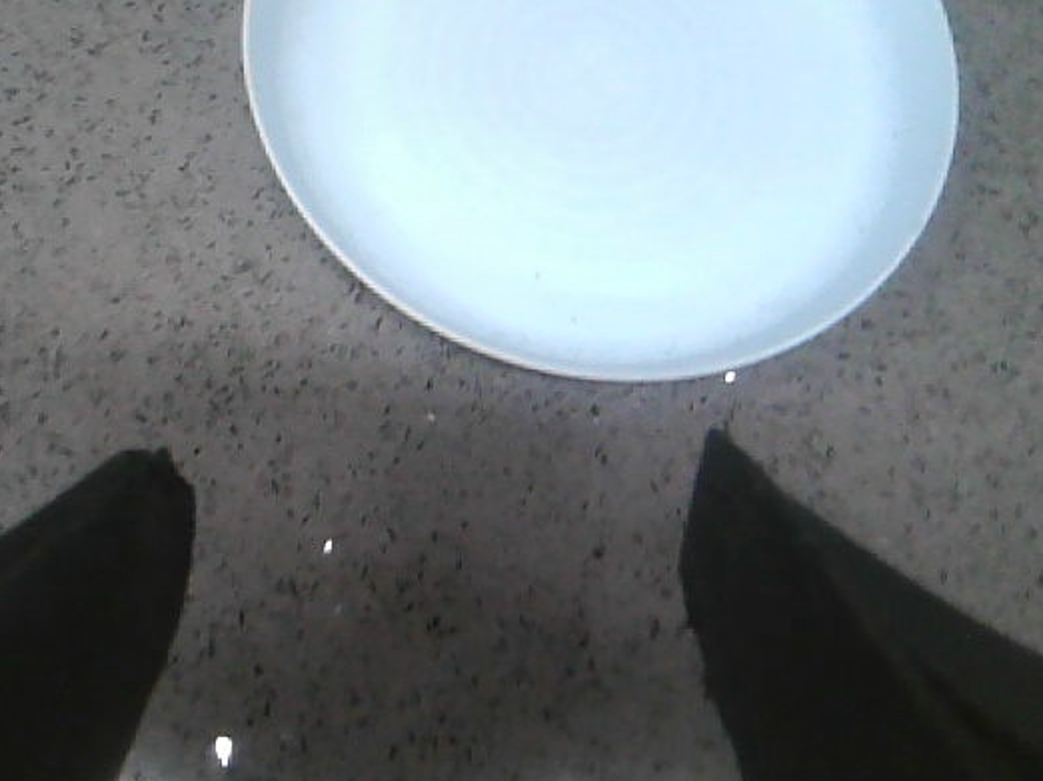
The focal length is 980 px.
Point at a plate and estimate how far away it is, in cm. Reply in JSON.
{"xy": [620, 120], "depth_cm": 27.0}
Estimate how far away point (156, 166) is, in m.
0.259
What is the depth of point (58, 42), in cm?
27.1
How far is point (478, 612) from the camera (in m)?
0.222
